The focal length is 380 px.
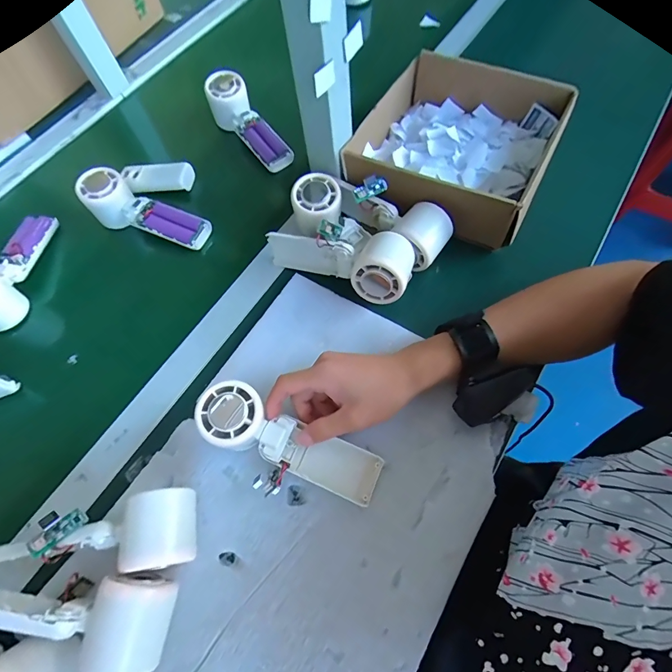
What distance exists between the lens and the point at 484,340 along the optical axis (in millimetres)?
329

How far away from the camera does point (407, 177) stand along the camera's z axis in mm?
405

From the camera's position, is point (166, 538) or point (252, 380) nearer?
point (166, 538)

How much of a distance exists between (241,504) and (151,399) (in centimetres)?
14.5

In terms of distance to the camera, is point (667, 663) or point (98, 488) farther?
point (98, 488)

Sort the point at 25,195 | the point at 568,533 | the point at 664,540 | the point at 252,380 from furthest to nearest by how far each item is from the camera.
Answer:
1. the point at 25,195
2. the point at 252,380
3. the point at 568,533
4. the point at 664,540

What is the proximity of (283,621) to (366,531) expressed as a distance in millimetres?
92

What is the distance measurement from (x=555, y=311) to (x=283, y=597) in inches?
13.83

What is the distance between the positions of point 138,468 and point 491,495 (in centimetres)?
32.8

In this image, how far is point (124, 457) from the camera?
0.38 metres

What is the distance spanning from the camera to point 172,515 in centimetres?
30.5

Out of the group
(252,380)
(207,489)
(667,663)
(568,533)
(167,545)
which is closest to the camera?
(667,663)

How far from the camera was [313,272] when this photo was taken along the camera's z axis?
17.29 inches

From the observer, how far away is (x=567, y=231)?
2.349ft

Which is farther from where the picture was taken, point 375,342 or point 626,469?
point 375,342

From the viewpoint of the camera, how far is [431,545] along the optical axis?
31.5cm

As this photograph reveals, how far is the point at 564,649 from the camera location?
9.82 inches

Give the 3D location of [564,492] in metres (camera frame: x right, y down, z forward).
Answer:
(0.169, 0.116, 0.282)

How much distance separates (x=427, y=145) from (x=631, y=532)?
43.5 cm

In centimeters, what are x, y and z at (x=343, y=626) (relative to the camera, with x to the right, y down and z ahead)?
(0.6, 22.6, 29.7)

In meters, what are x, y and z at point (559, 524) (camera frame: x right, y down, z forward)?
(0.156, 0.132, 0.266)

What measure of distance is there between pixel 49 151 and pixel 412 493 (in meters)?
0.71

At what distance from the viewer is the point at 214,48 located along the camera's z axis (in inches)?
30.07
